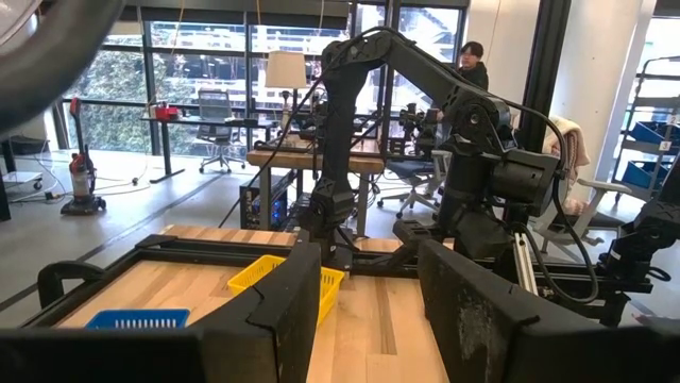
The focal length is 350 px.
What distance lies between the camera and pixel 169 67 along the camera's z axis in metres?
4.51

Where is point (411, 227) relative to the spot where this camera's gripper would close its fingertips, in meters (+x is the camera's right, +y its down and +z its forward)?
(0.092, 0.028, 0.398)

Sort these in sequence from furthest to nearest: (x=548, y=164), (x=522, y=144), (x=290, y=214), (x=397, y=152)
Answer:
(x=290, y=214) > (x=397, y=152) > (x=522, y=144) > (x=548, y=164)

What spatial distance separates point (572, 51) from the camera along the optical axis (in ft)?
11.25

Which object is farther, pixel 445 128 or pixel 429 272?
pixel 445 128

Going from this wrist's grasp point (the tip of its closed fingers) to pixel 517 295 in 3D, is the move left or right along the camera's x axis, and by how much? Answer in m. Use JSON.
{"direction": "right", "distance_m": 0.025}

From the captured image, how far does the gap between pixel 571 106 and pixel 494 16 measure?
1.23 metres

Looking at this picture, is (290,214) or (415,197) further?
(415,197)

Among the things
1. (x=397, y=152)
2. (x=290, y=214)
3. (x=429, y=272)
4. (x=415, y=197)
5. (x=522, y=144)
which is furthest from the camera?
(x=415, y=197)

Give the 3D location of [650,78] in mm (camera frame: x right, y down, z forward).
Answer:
(3199, -1210, 3531)

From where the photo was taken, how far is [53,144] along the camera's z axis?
4531mm

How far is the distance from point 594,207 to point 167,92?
15.851ft

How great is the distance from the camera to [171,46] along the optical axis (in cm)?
445.1

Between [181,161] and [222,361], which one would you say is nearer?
[222,361]

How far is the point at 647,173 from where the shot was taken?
344.1 cm

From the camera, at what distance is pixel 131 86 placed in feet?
14.97

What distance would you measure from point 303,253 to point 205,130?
4927 mm

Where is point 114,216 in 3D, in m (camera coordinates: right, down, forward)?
(-2.104, 0.198, 3.144)

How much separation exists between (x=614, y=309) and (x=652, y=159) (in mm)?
3943

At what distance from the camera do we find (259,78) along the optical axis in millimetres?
4495

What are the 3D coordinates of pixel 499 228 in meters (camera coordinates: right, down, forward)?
(0.216, 0.045, 0.469)

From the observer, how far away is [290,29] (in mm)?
4342

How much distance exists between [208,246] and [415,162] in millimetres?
1765

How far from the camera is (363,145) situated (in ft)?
7.41

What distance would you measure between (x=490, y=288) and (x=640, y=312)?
2.83 meters

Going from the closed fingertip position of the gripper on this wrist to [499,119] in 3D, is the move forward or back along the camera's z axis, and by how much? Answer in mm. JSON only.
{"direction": "forward", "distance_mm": 326}

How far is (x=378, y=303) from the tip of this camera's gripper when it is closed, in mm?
503
